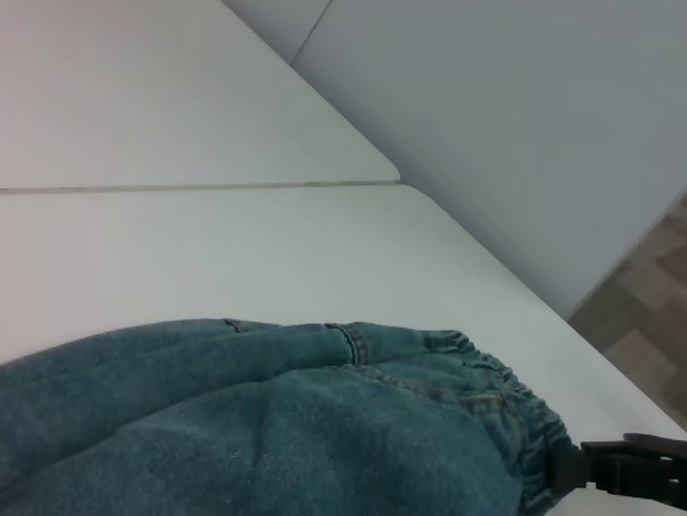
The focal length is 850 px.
- The point at column 666, row 92 vs the point at column 155, row 411: is the first one farther from the camera? Yes or no?
= Yes.
- Identify the one closer to the camera: the point at column 631, row 217 or the point at column 54, row 239.
= point at column 54, row 239
- Is the point at column 453, row 156 or is the point at column 224, row 290 the farther one from the camera?
= point at column 453, row 156
- Measure the straight-line distance from the point at column 453, row 156 to the point at column 631, row 217. (in inches) Just the number.
= 6.8
- Let me know the depth of the point at column 128, row 210. (in inches) Just the number.
= 18.7
- Now find how far the point at column 155, row 411 is from the point at column 666, row 92. (in inches) Just the number.
= 21.3
- What is the true 3D distance from the point at column 224, row 290 to the point at column 128, row 210 (inches)? Just the number.
= 2.8
